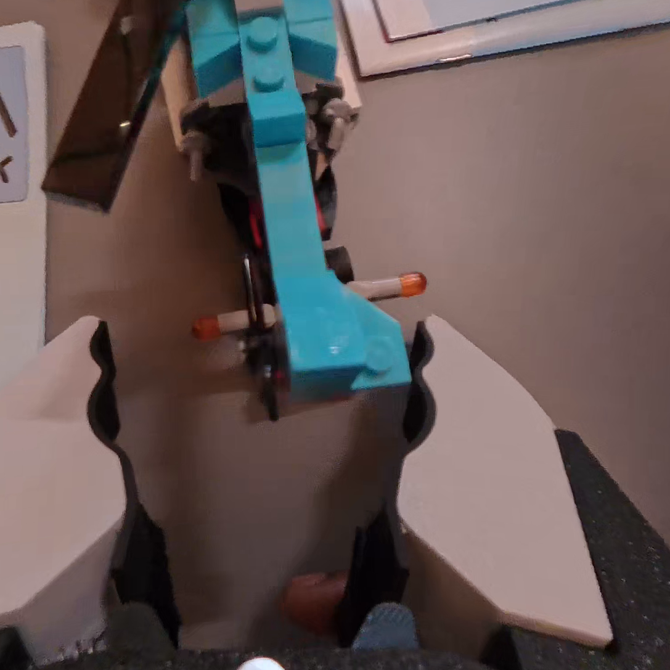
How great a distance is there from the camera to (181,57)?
0.151m

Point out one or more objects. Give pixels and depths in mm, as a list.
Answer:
- long black rotor blade (127, 77): 63 mm

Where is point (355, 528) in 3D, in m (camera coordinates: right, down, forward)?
(0.004, 0.054, 0.138)

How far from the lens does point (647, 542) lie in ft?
0.247

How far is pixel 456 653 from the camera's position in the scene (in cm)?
7.0

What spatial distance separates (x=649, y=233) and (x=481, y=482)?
5.00 inches

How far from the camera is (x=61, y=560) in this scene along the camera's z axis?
0.060 meters

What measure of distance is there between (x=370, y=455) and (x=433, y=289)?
0.178ft

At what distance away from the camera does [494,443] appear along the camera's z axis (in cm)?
9.0

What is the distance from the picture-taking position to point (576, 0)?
0.610 ft

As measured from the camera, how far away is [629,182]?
0.570 ft

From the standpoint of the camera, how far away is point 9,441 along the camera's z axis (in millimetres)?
77

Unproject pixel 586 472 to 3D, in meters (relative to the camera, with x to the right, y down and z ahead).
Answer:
(0.040, 0.023, 0.086)
